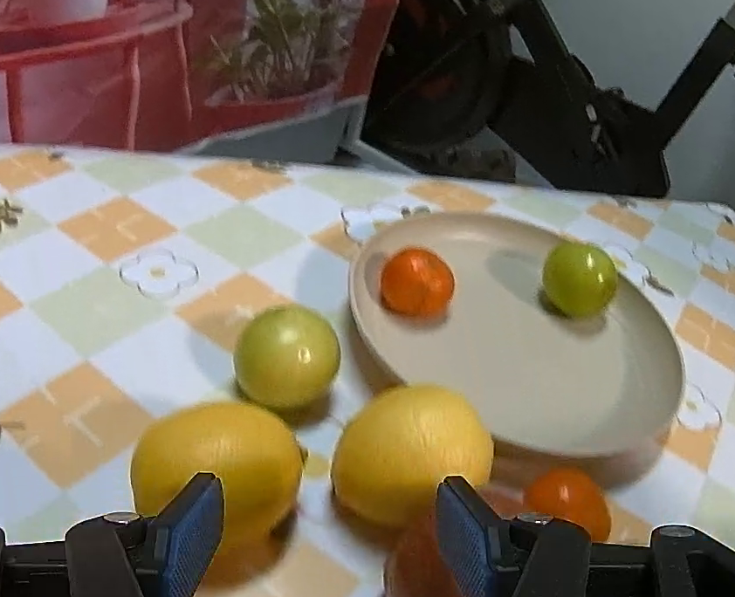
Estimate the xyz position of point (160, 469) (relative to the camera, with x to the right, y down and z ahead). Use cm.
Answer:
(-6.9, 5.7, 20.6)

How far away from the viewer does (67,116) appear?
2.709 feet

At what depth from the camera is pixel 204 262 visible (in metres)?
0.373

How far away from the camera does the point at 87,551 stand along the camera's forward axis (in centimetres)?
8.8

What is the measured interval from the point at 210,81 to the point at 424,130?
1.932 feet

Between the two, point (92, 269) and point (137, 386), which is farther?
point (92, 269)

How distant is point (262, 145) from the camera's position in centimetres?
122.9

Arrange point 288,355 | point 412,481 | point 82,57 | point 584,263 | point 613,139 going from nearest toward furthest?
point 412,481 → point 288,355 → point 584,263 → point 82,57 → point 613,139

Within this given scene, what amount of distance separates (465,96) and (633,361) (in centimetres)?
110.2

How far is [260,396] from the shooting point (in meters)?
0.283

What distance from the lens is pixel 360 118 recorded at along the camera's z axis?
1.430 m

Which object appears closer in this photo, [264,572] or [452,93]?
[264,572]

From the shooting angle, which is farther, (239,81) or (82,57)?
(239,81)

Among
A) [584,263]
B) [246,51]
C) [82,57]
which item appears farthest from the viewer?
[246,51]

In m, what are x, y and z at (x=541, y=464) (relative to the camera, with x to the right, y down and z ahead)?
(0.080, 0.075, 0.285)

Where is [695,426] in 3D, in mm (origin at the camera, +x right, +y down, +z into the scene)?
(196, 73, 348)

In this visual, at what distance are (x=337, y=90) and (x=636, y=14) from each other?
0.714 meters

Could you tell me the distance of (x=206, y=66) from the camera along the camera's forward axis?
993 millimetres

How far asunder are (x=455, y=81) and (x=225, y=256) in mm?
1109

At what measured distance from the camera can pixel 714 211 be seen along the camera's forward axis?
0.624 metres

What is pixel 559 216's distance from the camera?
0.515 m

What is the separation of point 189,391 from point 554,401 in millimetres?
188

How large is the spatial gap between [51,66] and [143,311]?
2.017ft
